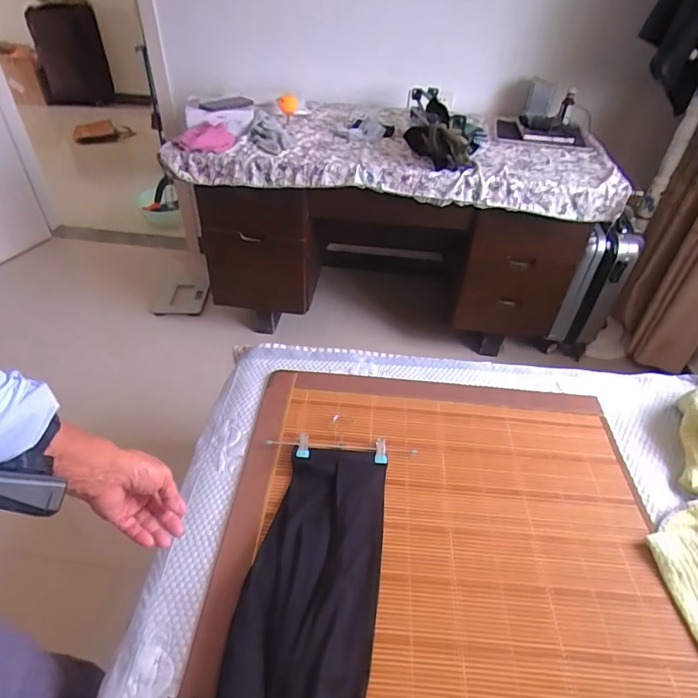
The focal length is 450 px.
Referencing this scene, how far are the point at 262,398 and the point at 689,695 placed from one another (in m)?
0.834

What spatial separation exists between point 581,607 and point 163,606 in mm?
639

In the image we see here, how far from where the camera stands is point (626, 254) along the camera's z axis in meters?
1.530

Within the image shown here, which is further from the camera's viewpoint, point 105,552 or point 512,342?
point 512,342

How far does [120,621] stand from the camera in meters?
1.142

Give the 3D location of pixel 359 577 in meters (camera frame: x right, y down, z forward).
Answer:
(0.016, 0.359, 0.714)

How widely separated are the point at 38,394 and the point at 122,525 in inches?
8.76

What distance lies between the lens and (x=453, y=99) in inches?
75.31

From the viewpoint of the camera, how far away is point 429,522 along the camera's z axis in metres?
0.799

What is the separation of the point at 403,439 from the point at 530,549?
29.7 cm

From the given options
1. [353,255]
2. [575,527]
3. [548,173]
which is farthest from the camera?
[353,255]

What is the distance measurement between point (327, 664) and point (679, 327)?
5.823 feet

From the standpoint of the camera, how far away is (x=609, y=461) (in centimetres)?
90.8

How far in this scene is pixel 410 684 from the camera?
61.9 cm

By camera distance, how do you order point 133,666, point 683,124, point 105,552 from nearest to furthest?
point 133,666 < point 105,552 < point 683,124

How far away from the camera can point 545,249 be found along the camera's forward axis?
147.0 centimetres

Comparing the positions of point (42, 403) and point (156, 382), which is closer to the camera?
point (42, 403)

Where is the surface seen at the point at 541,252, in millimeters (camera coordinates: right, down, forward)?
(629, -315, 1484)

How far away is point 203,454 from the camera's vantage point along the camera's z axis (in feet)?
2.943

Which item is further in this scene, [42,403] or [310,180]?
[310,180]

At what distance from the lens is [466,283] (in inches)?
68.13

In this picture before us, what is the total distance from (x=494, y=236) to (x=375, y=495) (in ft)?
3.236

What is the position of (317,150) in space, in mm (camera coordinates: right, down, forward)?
(-94, -599, 1375)
